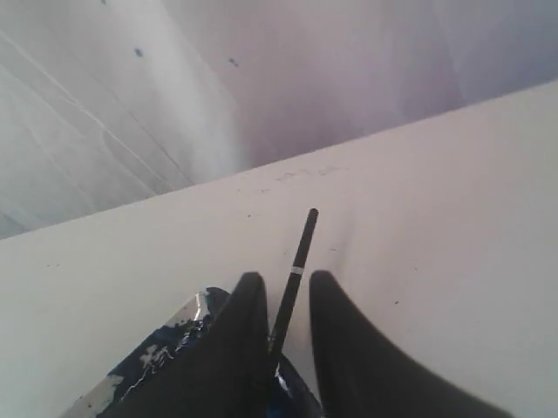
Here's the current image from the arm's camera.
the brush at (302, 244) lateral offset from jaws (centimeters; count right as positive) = +2.2
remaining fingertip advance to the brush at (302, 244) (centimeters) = 22.1
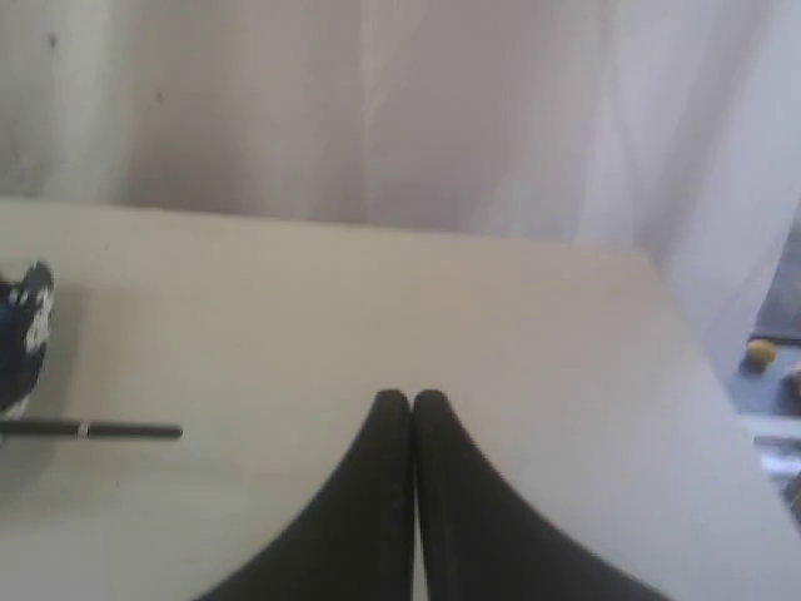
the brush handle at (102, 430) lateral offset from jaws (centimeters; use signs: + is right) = -18.7
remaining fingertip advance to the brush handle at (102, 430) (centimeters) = 23.7
